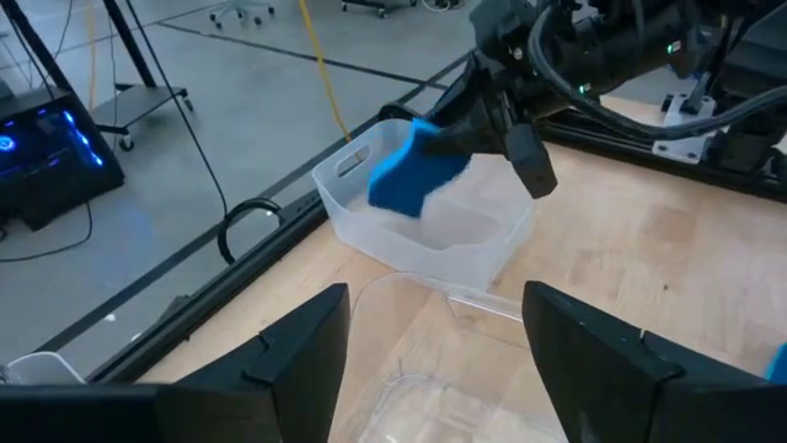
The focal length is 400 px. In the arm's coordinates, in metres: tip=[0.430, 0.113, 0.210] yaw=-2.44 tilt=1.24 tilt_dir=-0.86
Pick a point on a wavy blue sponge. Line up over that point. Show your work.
Wavy blue sponge: pixel (413, 171)
Spot straight below the gripper: below the picture
Offset right in the picture ~ 0.001 m
Offset up in the picture ~ 0.241 m
Picture right, in the arm's axes = (cos(yaw), sin(yaw)) = (cos(-2.44), sin(-2.44)) = (-0.764, -0.645)
Picture up, in the arm's axes = (-sin(yaw), cos(yaw)) = (0.645, -0.764)
Move = offset right * picture right + offset up * picture up = 0.001 * (-0.764, -0.645) + 0.241 * (0.645, -0.764) = (0.155, -0.185) m
Target = tip + move = (0.430, 0.113) + (0.155, -0.185) = (0.585, -0.072) m
Distance to move = sqrt(0.155**2 + (-0.185)**2) = 0.241 m
Lined up before moving (within 0.02 m)? 0.241 >= 0.02, so no
